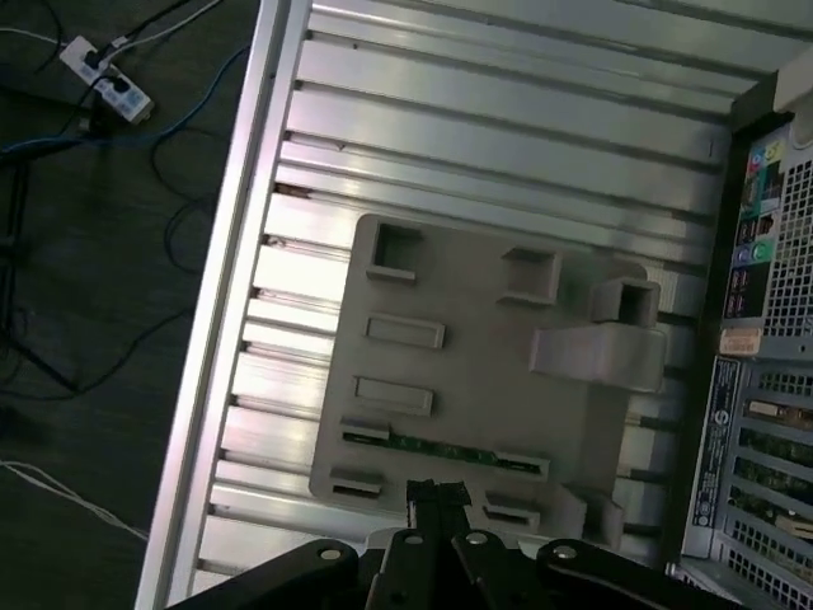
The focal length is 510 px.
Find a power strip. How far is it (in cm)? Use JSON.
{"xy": [134, 104], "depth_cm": 118.1}
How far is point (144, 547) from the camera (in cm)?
116.0
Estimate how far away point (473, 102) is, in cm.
37.8
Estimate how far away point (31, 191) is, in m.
1.19
